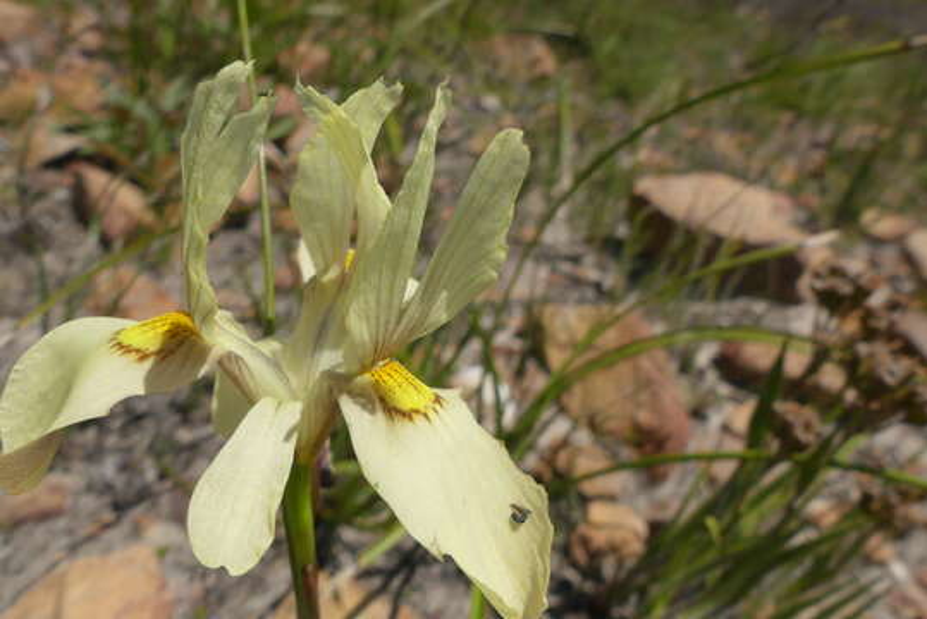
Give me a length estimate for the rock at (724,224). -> 3.0 inches
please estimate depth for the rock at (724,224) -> 17.0 inches
